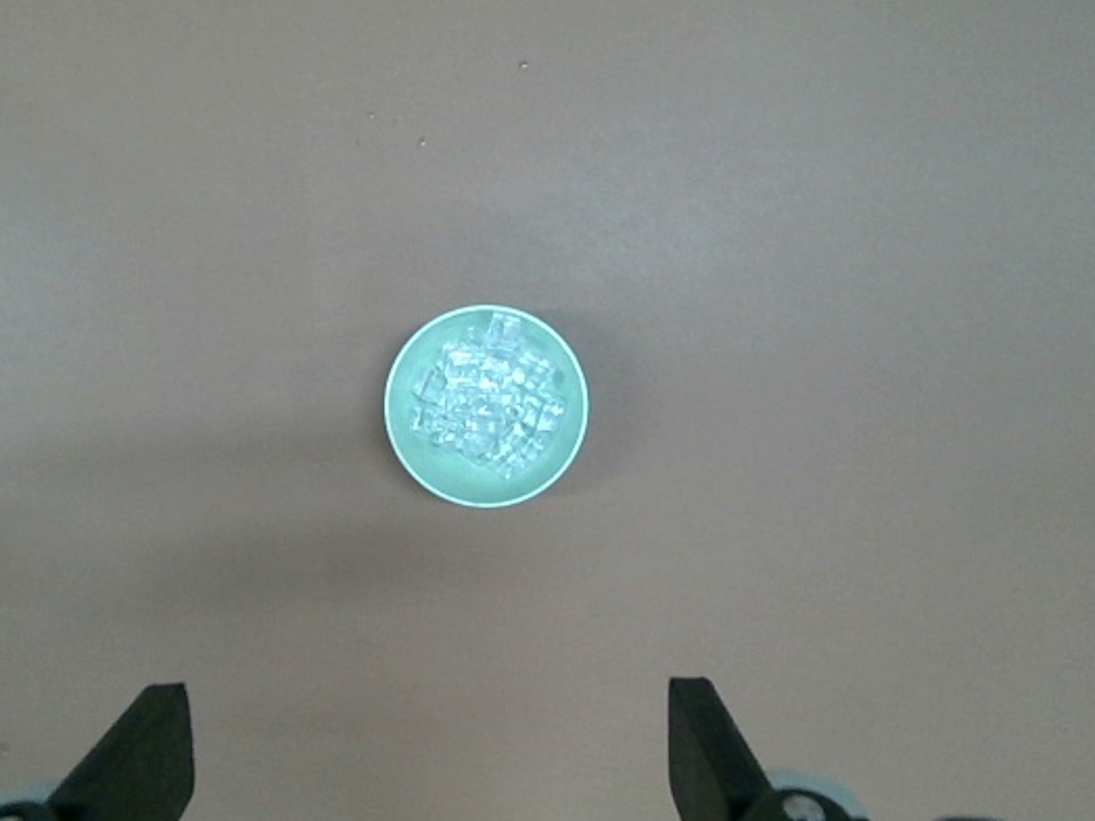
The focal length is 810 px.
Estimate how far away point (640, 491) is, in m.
0.595
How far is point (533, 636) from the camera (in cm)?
60.9
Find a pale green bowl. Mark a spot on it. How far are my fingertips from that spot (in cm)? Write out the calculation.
Where the fingertips would meet: at (430, 694), depth ≈ 16.4 cm
Pale green bowl: at (444, 471), depth ≈ 56.6 cm
Forward = object depth − fingertip depth = 56.6 − 16.4 = 40.2 cm
Right of the fingertips ≈ -1.7 cm
Down from the fingertips ≈ -1.0 cm
Distance = √(forward² + right² + down²) = √(40.2² + (-1.7)² + (-1.0)²) = 40.2 cm
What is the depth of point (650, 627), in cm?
60.6
